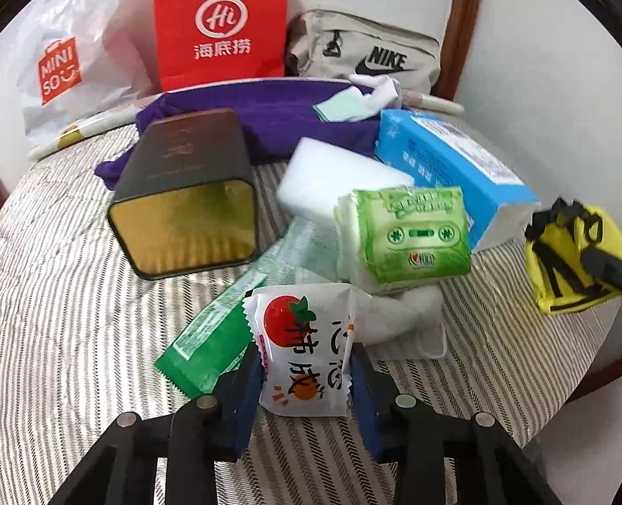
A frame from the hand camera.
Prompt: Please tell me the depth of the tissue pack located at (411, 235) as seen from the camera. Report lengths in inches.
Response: Approx. 5.2 inches

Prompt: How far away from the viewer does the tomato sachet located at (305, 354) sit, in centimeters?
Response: Approx. 10.9 centimeters

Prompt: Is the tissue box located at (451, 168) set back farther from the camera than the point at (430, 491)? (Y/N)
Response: Y

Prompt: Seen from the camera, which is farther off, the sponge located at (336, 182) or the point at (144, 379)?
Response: The sponge located at (336, 182)

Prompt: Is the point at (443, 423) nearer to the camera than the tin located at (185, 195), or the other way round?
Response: The point at (443, 423)

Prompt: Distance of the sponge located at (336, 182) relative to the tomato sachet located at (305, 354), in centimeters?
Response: Approx. 10.2 centimeters

